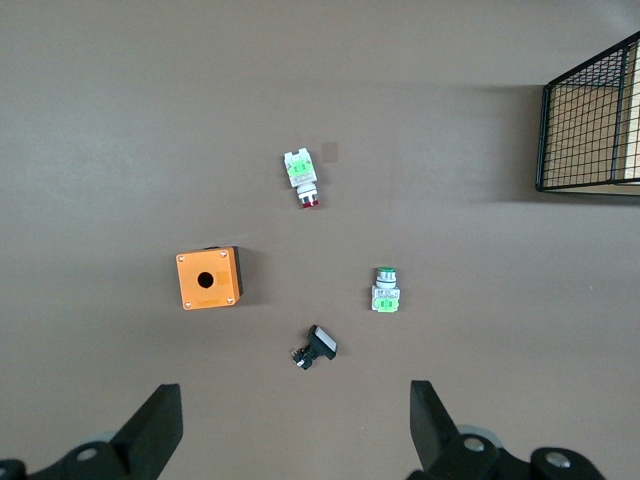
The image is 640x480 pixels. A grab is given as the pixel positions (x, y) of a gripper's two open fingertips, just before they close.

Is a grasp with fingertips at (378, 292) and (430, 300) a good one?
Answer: No

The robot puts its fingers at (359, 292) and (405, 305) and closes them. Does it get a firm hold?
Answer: Yes

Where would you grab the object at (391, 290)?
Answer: [[366, 285], [403, 291]]

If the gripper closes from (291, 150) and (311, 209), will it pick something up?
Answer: Yes

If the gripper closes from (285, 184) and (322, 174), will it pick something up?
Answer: Yes

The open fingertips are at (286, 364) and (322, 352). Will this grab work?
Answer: No

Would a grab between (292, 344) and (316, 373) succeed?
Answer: Yes

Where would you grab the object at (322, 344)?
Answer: [[308, 322], [323, 362]]

